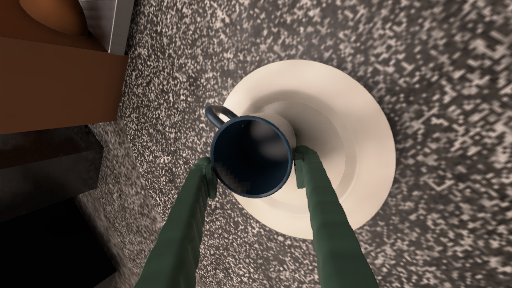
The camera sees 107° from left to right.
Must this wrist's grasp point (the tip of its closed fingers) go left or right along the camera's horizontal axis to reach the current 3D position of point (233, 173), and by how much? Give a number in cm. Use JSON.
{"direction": "left", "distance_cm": 2.7}

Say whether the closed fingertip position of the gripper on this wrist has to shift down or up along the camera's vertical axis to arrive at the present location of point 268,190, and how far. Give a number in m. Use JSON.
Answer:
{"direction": "down", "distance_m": 0.021}

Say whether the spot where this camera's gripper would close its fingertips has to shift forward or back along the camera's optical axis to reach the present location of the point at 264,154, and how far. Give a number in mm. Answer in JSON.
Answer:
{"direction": "forward", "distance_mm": 50}

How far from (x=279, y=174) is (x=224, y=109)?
0.111m

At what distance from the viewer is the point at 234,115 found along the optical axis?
0.853 feet

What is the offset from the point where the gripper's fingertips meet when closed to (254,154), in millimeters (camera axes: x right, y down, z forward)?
(-1, -13, 54)

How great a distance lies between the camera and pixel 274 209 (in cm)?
30.6

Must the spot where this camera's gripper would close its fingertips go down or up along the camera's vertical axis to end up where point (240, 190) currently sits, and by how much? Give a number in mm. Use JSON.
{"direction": "down", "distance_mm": 23}

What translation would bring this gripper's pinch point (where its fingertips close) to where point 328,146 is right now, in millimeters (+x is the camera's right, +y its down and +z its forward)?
(96, -26, 17)

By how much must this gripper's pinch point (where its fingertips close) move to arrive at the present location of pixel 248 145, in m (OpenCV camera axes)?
(-0.010, -0.027, 0.054)

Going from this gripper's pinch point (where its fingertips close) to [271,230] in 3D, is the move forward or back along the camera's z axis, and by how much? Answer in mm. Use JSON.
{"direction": "forward", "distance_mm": 104}

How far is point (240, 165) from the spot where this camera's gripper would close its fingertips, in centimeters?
3.5

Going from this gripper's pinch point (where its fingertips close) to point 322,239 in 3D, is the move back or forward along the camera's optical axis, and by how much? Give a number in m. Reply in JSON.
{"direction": "back", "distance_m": 0.145}

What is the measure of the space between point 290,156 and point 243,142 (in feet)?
0.378

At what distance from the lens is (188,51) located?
13.36 inches

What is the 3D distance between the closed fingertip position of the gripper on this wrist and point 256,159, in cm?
5.6

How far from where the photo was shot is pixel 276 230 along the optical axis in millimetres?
312

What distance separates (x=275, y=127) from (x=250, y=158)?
11.6 cm

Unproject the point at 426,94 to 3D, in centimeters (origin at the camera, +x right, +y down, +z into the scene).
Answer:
(17.3, -5.0, 19.3)

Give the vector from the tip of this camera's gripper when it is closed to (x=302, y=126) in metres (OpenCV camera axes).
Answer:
(0.065, -0.053, 0.028)
